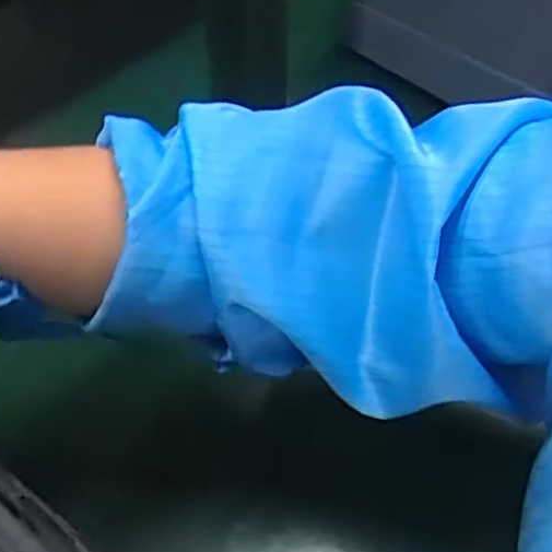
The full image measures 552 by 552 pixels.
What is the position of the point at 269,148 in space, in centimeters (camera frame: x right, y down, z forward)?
(-0.3, -4.9, 28.8)

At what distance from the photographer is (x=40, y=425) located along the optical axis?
0.40 metres

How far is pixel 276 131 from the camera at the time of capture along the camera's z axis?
29.3cm

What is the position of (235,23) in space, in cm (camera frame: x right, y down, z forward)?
(-2.7, -16.6, 49.1)

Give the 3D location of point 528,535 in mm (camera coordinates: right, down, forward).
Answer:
(95, 97, 279)

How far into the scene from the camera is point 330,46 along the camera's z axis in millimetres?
623

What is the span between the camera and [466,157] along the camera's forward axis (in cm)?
26.9

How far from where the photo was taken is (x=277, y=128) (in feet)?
0.96

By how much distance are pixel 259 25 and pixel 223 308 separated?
276mm

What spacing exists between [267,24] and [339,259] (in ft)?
0.83

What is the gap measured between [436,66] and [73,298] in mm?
385

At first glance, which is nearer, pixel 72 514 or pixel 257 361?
pixel 257 361

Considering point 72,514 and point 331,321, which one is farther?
point 72,514

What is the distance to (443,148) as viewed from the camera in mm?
287

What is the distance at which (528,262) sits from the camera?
25.2 cm

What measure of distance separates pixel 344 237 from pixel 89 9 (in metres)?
0.76

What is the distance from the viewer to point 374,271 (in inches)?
11.86

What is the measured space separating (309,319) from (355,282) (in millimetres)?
26

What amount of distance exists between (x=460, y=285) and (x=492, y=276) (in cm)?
1.5

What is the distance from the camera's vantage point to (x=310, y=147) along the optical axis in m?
0.29
